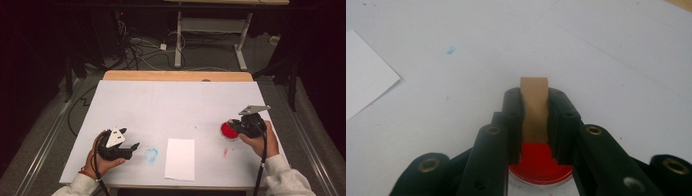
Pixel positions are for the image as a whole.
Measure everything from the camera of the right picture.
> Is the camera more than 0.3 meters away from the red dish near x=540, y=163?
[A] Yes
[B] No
B
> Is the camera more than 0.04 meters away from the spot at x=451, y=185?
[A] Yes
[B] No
A
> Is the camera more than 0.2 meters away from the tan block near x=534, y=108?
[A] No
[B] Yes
A
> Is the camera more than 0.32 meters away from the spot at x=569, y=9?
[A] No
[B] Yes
A
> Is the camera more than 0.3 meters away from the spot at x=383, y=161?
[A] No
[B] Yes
A
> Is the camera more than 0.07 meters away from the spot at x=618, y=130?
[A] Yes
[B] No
A
